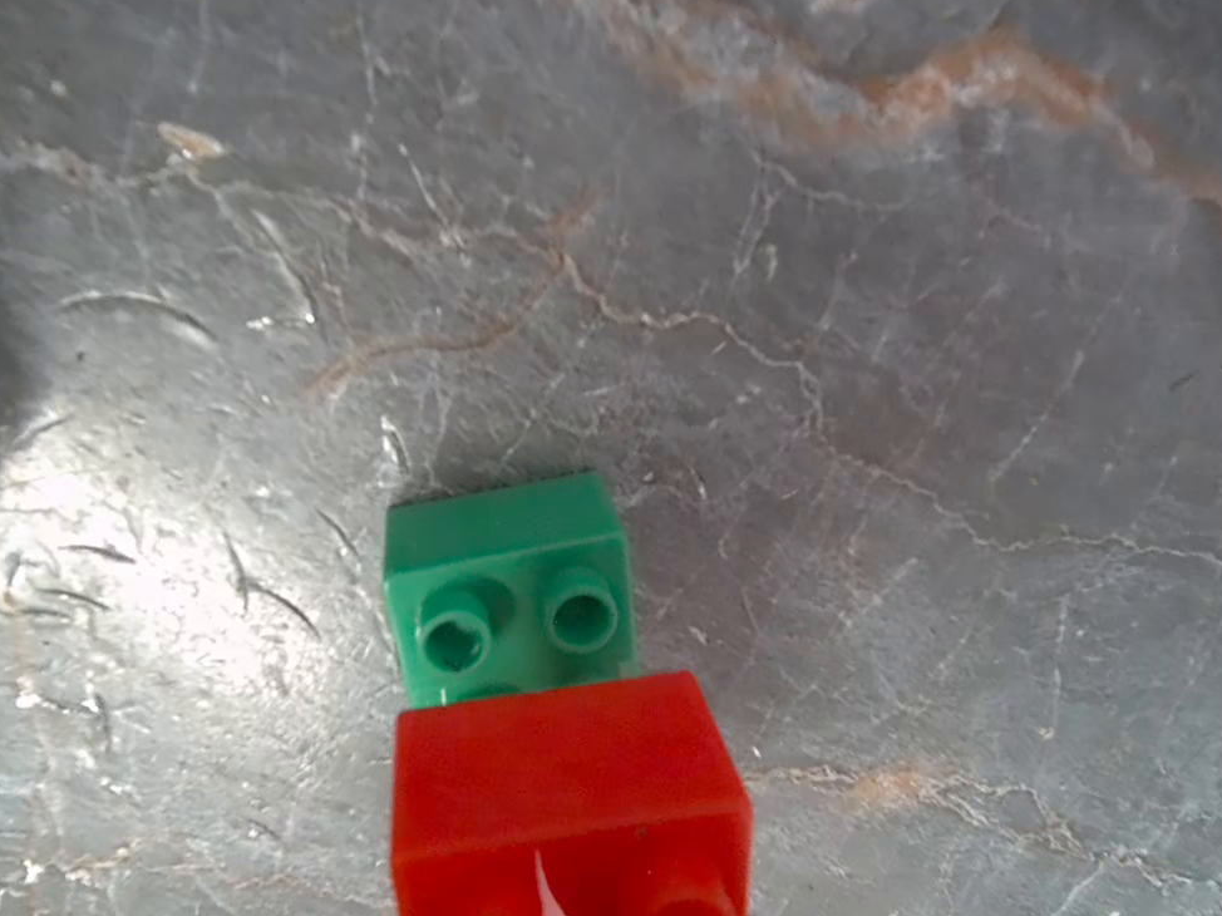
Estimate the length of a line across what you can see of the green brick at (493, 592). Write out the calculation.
Real size ≈ 3.1 cm
Opposite edges: (388, 608), (627, 572)
Size in pixels = √((627 − 388)² + (608 − 572)²) = 242 px
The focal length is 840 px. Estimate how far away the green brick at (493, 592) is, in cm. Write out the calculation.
Depth = focal length × real size ÷ size in pixels = 840 × 3.1 ÷ 242 = 10.8 cm
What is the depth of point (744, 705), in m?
0.148
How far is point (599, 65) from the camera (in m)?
0.101
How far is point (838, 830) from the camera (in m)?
0.165
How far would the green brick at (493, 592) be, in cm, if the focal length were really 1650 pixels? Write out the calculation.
Depth = focal length × real size ÷ size in pixels = 1650 × 3.1 ÷ 242 = 21.1 cm
